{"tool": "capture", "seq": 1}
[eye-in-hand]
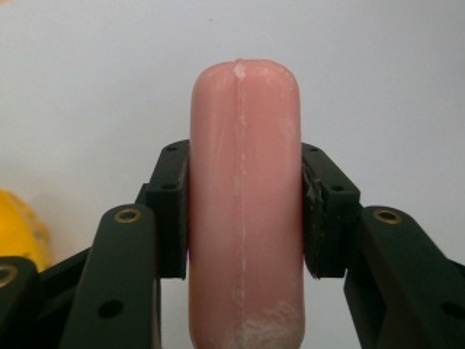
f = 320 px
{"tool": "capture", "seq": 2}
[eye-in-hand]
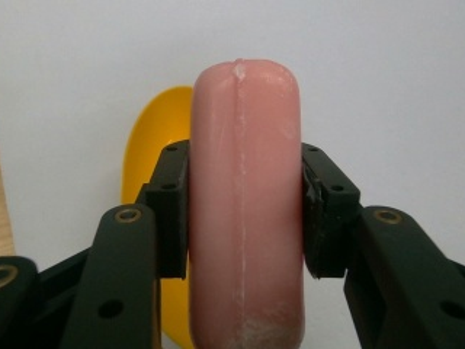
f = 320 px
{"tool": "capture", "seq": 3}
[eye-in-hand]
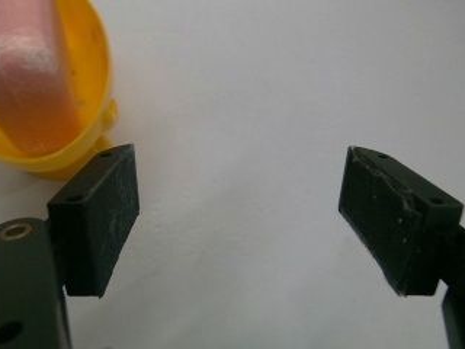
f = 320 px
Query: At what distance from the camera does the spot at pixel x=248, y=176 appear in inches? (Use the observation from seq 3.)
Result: Approx. 7.5 inches
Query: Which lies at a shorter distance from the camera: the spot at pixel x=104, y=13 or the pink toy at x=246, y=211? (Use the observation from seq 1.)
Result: The pink toy at x=246, y=211
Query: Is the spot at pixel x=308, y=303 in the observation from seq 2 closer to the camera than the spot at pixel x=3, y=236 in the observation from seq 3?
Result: No
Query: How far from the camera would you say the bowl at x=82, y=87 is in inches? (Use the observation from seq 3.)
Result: Approx. 6.5 inches
